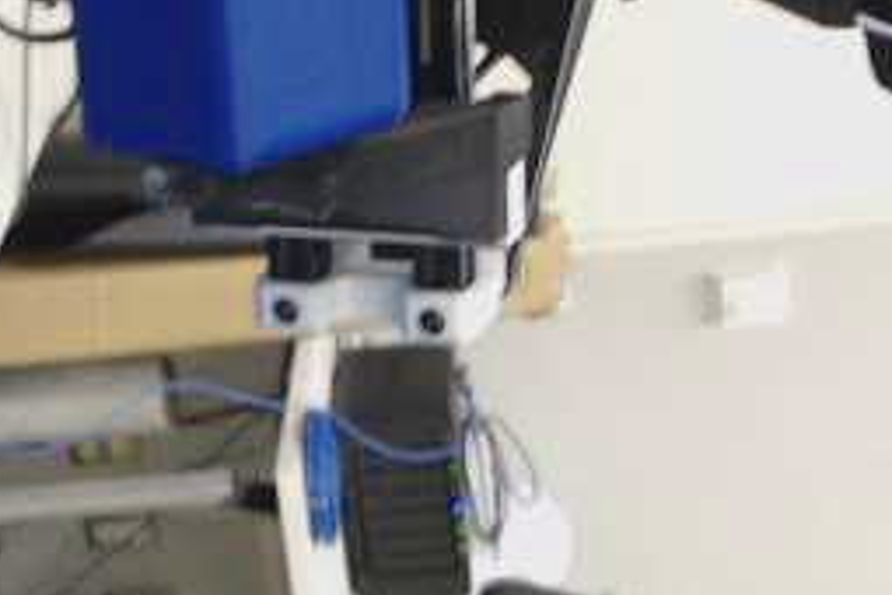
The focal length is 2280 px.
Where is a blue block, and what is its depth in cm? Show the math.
Pixel: (243, 15)
Opposite edges: (77, 39), (408, 8)
Span in pixels = √((408 - 77)² + (39 - 8)²) = 332 px
True span ≈ 5.3 cm
Distance from the camera = focal length · true span / span in pixels = 2280 · 5.3 / 332 = 36.4 cm
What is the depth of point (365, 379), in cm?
245.7
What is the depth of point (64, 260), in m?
2.467
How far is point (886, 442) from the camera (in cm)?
293.3
